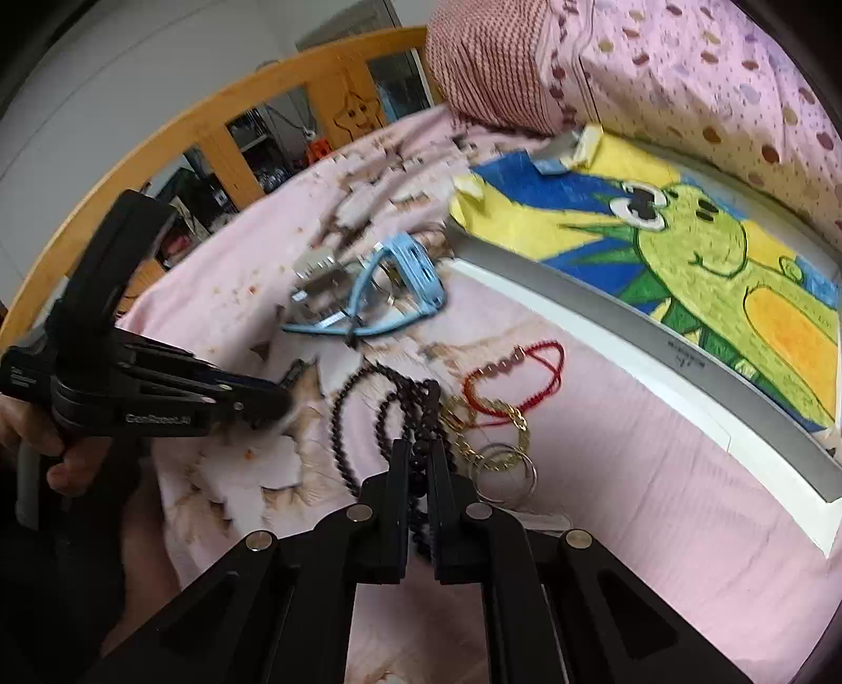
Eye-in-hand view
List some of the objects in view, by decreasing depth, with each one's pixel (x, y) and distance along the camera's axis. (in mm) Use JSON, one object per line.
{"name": "red string bracelet", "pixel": [505, 365], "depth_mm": 171}
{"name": "gold chain bracelet", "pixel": [449, 417], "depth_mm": 162}
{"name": "silver ring bangle", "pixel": [489, 450], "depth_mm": 147}

